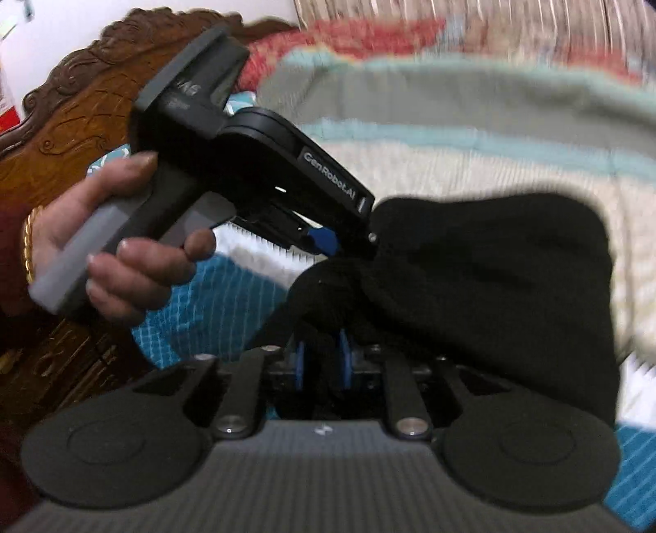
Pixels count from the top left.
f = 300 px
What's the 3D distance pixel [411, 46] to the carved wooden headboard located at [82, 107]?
roughly 44.7 inches

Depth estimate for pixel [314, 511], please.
roughly 1.4 inches

